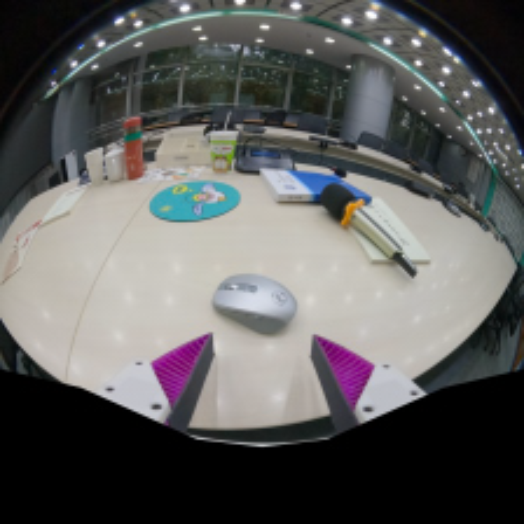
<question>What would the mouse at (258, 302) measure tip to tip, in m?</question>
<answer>0.094 m</answer>
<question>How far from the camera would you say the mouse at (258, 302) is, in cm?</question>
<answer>21.8 cm</answer>
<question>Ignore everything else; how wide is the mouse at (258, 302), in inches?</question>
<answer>2.2 in</answer>
